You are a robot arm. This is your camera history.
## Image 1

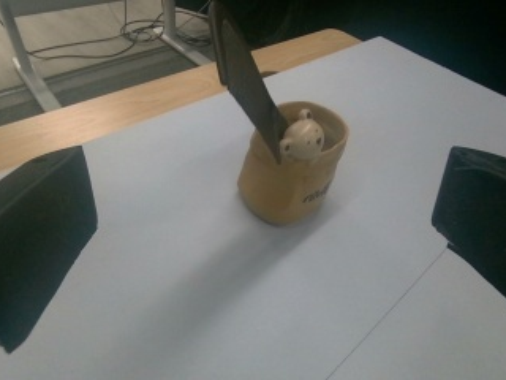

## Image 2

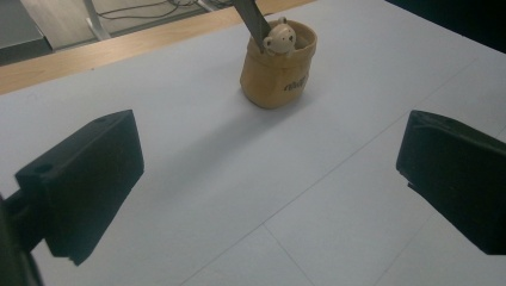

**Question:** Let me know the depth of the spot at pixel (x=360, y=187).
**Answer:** roughly 10.3 inches

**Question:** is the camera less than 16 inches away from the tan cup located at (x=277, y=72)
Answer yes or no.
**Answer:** yes

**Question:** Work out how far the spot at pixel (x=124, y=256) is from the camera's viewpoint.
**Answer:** roughly 7.9 inches

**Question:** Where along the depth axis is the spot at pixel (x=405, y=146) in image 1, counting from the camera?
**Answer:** roughly 15.9 inches

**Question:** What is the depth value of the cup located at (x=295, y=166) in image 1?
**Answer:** roughly 9.8 inches

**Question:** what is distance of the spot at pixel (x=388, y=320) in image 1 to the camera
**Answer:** roughly 10.0 inches

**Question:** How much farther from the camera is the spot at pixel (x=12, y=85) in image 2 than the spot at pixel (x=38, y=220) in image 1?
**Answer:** 10.8 inches

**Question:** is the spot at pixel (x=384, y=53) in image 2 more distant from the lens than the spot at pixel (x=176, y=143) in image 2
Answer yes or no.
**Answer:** yes

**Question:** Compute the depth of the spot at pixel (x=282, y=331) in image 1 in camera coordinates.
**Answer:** roughly 9.4 inches

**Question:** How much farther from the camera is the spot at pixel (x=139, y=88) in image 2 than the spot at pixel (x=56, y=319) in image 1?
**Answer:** 4.1 inches

